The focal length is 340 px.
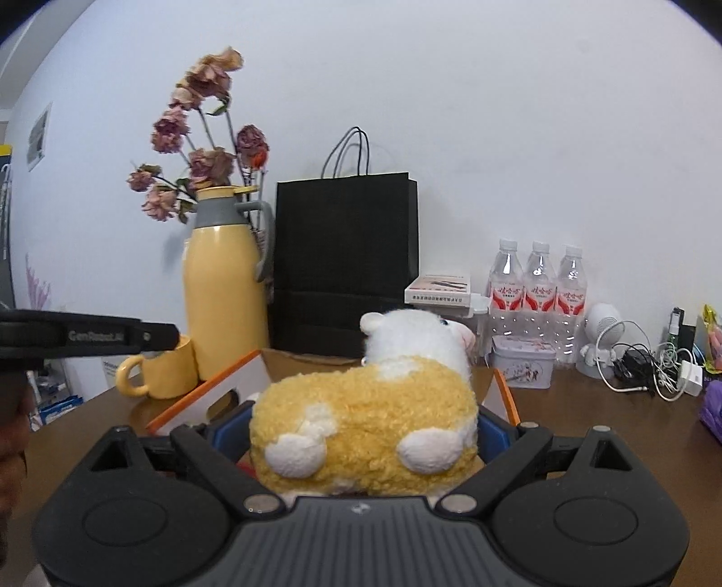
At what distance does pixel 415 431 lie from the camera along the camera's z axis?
0.088 metres

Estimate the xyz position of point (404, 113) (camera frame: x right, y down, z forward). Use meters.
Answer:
(0.083, -0.409, 0.552)

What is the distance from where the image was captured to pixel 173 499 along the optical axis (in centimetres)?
5.1

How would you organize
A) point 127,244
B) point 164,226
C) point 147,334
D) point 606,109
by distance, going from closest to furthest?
point 147,334 < point 606,109 < point 164,226 < point 127,244

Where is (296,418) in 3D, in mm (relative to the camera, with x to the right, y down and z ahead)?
(-18, 26, 90)

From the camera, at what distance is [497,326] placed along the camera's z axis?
55.8cm

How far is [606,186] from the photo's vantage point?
0.470 metres

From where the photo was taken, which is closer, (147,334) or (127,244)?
(147,334)

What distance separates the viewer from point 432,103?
0.531 meters

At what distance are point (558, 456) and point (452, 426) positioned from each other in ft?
0.111

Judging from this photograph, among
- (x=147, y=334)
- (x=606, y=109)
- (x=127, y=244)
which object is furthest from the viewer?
(x=127, y=244)

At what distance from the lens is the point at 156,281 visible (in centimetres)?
85.5

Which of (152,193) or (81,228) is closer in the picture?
(152,193)

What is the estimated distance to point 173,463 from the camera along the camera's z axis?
7.8 centimetres

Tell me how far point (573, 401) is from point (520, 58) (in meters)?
0.637

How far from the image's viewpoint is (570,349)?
537mm

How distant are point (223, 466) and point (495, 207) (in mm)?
612

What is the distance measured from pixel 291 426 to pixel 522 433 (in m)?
0.068

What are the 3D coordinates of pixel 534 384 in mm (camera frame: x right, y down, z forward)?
(274, 93, 482)

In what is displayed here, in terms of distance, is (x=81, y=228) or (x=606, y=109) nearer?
(x=606, y=109)

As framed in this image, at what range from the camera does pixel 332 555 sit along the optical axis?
43mm

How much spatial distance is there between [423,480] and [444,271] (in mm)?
565

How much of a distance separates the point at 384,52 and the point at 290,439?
2.415 feet
